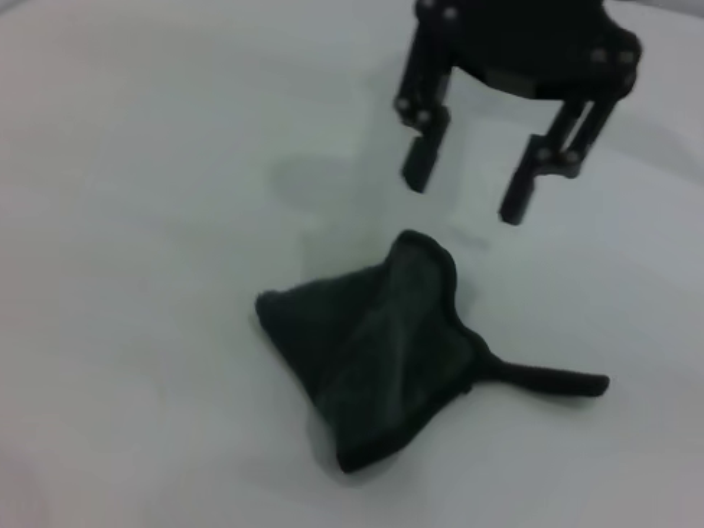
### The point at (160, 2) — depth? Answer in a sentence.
The z-distance from the camera to the point at (160, 2) is 67.2 centimetres.

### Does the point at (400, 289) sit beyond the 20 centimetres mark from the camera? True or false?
true

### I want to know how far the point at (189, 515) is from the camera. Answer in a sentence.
Looking through the camera, the point at (189, 515) is about 31.7 centimetres away.

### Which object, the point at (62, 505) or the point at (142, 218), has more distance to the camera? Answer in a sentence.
When the point at (62, 505) and the point at (142, 218) are compared by camera distance, the farther is the point at (142, 218).

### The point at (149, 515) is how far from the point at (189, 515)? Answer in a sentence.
A string stretched from the point at (189, 515) to the point at (149, 515) would measure 1.4 centimetres.

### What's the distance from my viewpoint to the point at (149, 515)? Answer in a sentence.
The distance from the camera to the point at (149, 515) is 31.4 centimetres.

